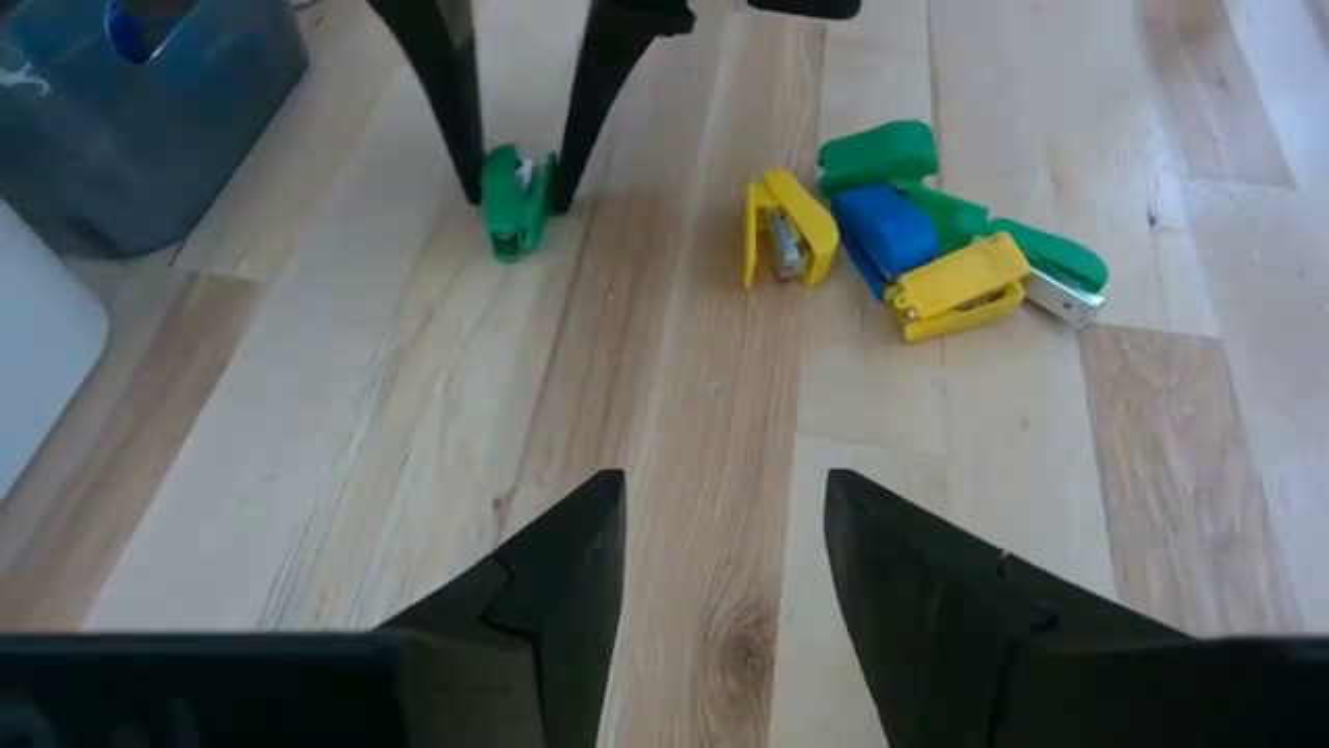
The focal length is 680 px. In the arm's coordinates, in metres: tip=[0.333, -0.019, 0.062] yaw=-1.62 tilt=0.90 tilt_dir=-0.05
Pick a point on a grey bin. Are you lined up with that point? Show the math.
Grey bin: pixel (127, 134)
Going straight down, the gripper lands at: (710, 607)
Gap right in the picture ≈ -0.179 m
Gap up in the picture ≈ 0.132 m
Picture right, in the arm's axes = (cos(yaw), sin(yaw)) = (cos(-1.62), sin(-1.62)) = (-0.049, -0.999)
Picture up, in the arm's axes = (-sin(yaw), cos(yaw)) = (0.999, -0.049)
Move = gap right · picture right + gap up · picture up = -0.179 · (-0.049, -0.999) + 0.132 · (0.999, -0.049) = (0.141, 0.172) m
Goal = tip + move = (0.333, -0.019) + (0.141, 0.172) = (0.474, 0.153) m
Length of the move = √(0.141² + 0.172²) = 0.222 m
Lined up (within 0.02 m)? 0.222 ≥ 0.02, so no
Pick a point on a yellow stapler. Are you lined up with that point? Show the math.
Yellow stapler: pixel (792, 225)
Going straight down, the gripper lands at: (710, 607)
Gap right in the picture ≈ 0.029 m
Gap up in the picture ≈ 0.115 m
Picture right, in the arm's axes = (cos(yaw), sin(yaw)) = (cos(-1.62), sin(-1.62)) = (-0.049, -0.999)
Picture up, in the arm's axes = (-sin(yaw), cos(yaw)) = (0.999, -0.049)
Move = gap right · picture right + gap up · picture up = 0.029 · (-0.049, -0.999) + 0.115 · (0.999, -0.049) = (0.113, -0.035) m
Goal = tip + move = (0.333, -0.019) + (0.113, -0.035) = (0.446, -0.054) m
Length of the move = √(0.113² + (-0.035)²) = 0.118 m
Lined up (within 0.02 m)? 0.118 ≥ 0.02, so no
